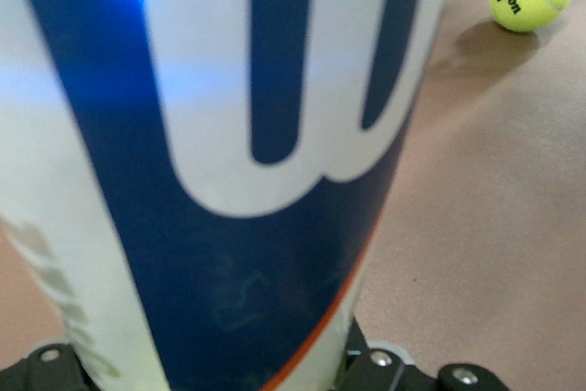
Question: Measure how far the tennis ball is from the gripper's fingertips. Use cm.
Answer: 43.2 cm

